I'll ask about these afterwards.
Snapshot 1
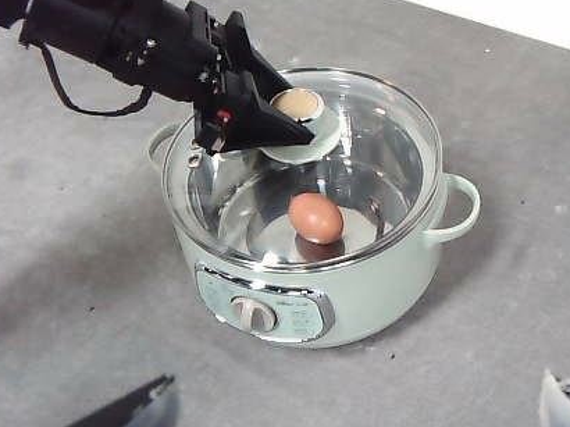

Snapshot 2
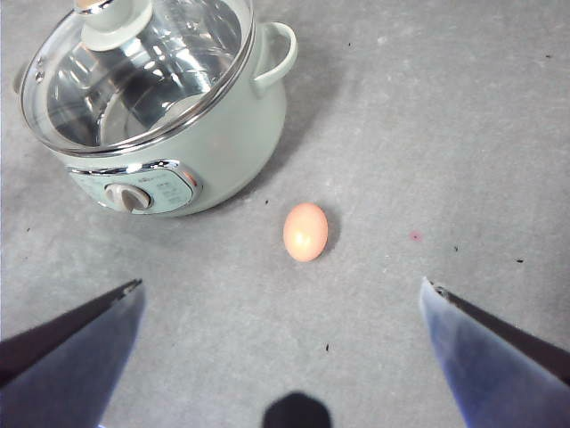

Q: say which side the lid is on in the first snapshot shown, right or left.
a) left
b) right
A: b
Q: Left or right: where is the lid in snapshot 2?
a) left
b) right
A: a
